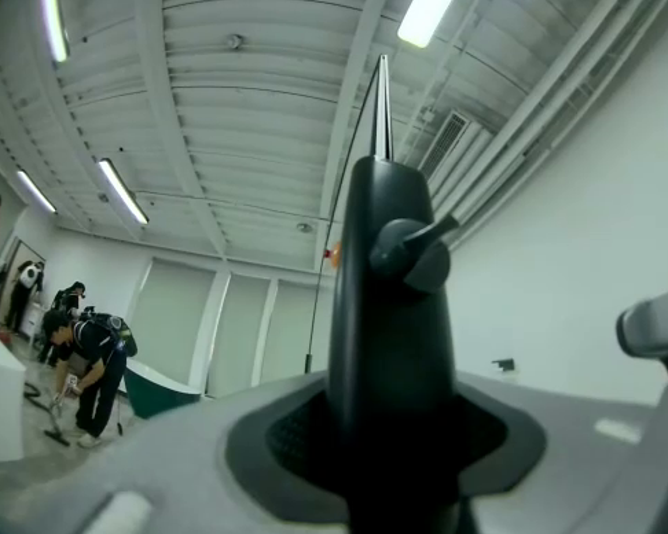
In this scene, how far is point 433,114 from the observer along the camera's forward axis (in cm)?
120.2

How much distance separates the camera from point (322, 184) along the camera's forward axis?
203.3cm

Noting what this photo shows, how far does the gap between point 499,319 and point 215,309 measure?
3.636m

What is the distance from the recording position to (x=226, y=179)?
2.106m

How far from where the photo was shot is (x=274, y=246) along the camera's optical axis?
320.9 cm

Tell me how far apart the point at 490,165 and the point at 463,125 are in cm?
46.0

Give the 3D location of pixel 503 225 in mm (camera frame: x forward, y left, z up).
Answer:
(1430, -1480, 382)

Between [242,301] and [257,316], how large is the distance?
359 mm

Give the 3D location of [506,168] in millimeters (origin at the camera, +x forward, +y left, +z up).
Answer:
(1178, -1310, 804)

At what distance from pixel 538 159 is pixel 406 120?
1076 mm

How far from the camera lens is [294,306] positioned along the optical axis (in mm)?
3346

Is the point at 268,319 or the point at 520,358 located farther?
the point at 268,319

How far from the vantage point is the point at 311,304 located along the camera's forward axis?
3.402 metres

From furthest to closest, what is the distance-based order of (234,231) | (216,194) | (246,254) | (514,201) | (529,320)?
1. (246,254)
2. (234,231)
3. (216,194)
4. (514,201)
5. (529,320)

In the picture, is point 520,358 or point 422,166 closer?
point 520,358

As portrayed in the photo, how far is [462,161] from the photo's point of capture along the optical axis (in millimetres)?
1319

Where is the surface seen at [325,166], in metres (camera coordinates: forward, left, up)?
(1.844, 0.105, 0.932)

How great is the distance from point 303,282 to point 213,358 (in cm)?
182.7

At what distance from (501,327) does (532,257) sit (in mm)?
621

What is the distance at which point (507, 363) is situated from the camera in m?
1.090

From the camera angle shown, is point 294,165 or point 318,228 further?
point 318,228

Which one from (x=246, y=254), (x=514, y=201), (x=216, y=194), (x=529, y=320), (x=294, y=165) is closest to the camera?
(x=529, y=320)

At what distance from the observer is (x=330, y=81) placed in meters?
1.173
